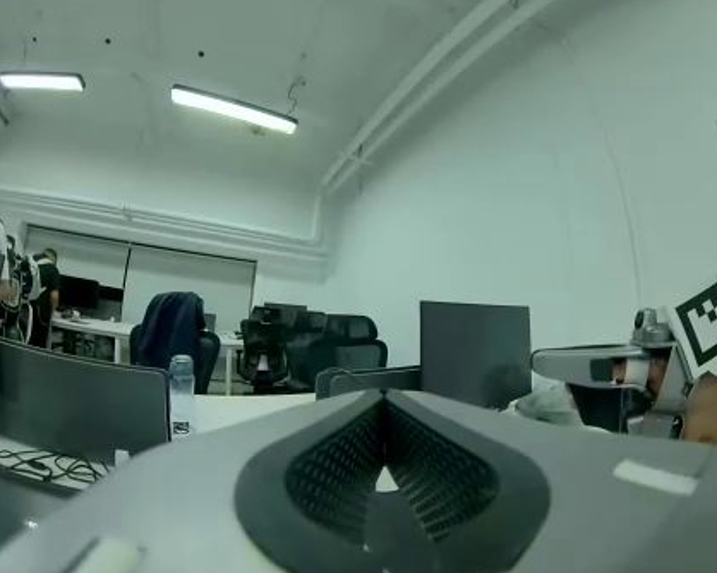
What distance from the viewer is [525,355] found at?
891 millimetres

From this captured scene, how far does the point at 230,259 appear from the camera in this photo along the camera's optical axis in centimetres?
350.3

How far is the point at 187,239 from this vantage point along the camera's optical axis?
3.057 m

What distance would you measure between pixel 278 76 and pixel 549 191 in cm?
268.5

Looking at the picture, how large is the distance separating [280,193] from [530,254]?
126.45 inches

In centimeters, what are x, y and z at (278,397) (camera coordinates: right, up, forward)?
(-37.3, -51.7, 115.7)

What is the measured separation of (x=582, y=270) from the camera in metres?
0.920

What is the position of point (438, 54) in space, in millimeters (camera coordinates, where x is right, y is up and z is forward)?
(498, 1514, 1259)

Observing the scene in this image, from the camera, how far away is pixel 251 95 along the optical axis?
235.0 centimetres

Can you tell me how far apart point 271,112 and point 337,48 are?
2.793 ft

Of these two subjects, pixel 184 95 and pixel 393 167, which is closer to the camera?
pixel 184 95

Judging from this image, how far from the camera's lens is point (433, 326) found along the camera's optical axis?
68.5 centimetres

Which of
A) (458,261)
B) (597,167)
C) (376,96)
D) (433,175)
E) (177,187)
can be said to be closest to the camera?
(597,167)

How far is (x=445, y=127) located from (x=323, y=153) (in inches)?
78.68

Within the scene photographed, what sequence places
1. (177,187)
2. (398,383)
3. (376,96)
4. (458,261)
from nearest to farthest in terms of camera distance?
(398,383) → (458,261) → (376,96) → (177,187)

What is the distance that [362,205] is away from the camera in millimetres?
3123

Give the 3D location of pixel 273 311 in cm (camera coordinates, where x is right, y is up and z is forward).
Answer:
(-89.2, -26.7, 268.5)

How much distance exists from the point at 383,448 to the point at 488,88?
7.318ft

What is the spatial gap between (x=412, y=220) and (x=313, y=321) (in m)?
1.223

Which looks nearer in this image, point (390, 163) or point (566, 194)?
point (566, 194)

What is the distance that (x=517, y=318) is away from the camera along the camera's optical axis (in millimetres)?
885

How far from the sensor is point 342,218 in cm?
364.9

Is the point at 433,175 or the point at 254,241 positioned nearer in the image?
the point at 433,175
